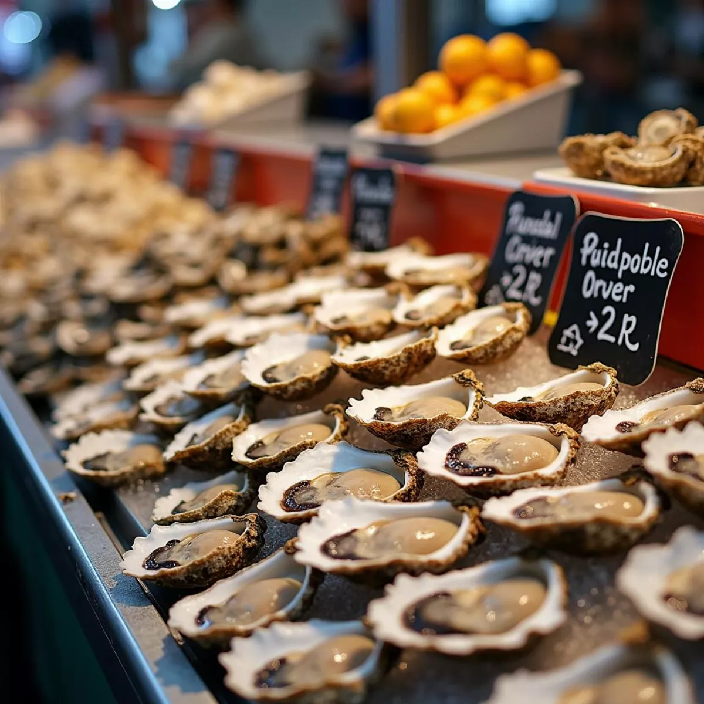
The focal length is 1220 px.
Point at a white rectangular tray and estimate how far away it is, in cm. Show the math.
Location: (485, 128)
Edge pixels: (356, 138), (567, 109)
Span in the image = √((567 - 356)² + (138 - 109)²) = 213 px
Physical span ≈ 28.8 cm
Depth = focal length × physical span / span in the image = 1220 × 28.8 / 213 = 165.0 cm
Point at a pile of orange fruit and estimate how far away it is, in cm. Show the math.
Location: (467, 83)
Edge pixels: (376, 119), (551, 52)
Span in the image = √((551 - 376)² + (119 - 52)²) = 187 px
Physical span ≈ 25.7 cm
Depth = focal length × physical span / span in the image = 1220 × 25.7 / 187 = 167.7 cm
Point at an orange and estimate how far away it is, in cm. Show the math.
Location: (463, 58)
Edge pixels: (449, 78), (479, 37)
Span in the image = √((479 - 449)² + (78 - 37)²) = 51 px
Physical span ≈ 6.9 cm
Depth = focal length × physical span / span in the image = 1220 × 6.9 / 51 = 165.1 cm
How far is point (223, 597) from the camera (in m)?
1.089
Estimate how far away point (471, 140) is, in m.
1.618
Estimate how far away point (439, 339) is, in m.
1.284
